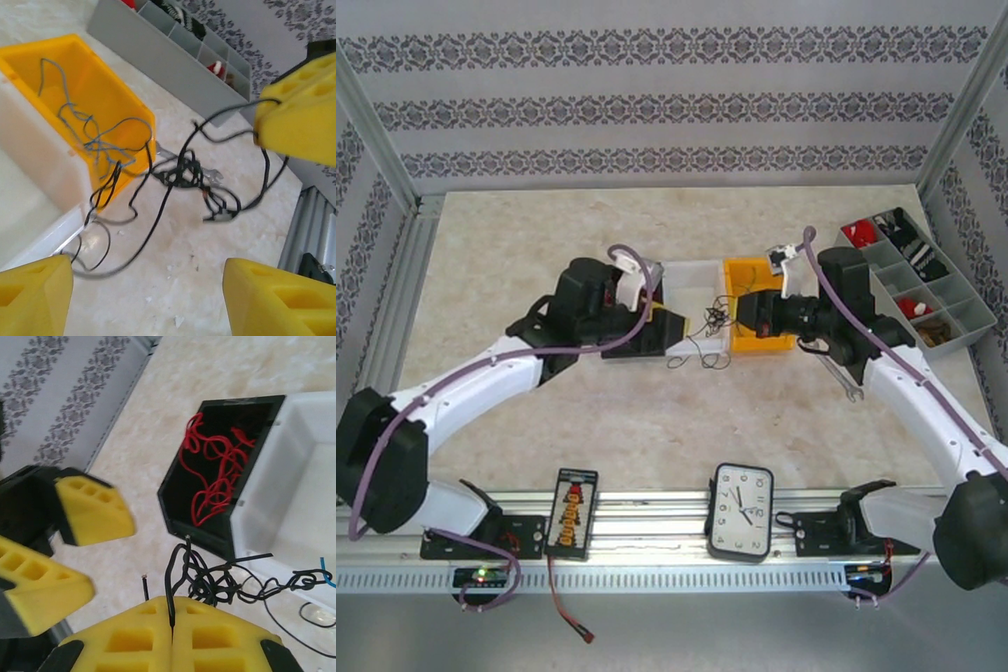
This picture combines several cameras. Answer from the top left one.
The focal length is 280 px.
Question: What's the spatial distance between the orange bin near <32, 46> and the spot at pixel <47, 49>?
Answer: Approx. 2.0 cm.

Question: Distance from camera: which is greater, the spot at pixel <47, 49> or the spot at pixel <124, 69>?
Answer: The spot at pixel <124, 69>.

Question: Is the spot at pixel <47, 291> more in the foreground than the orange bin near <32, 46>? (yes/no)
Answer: Yes.

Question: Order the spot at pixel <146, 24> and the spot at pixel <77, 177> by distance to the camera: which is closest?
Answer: The spot at pixel <77, 177>.

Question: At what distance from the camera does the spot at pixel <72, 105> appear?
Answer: Approx. 36.3 cm.

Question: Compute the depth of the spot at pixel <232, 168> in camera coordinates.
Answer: Approx. 51.5 cm.

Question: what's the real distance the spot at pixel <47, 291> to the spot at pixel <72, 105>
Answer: Approx. 32.9 cm.

